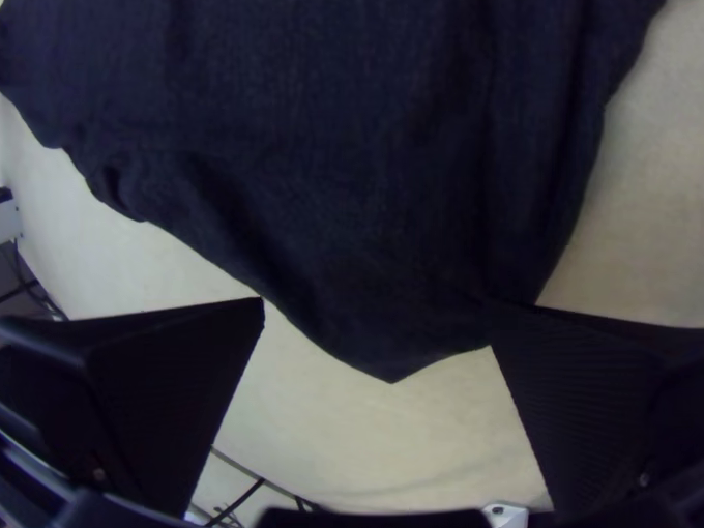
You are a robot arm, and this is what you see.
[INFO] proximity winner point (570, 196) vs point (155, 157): point (570, 196)
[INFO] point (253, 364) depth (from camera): 19.0 cm
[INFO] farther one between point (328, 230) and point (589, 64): point (328, 230)
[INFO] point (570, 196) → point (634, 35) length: 5.8 cm
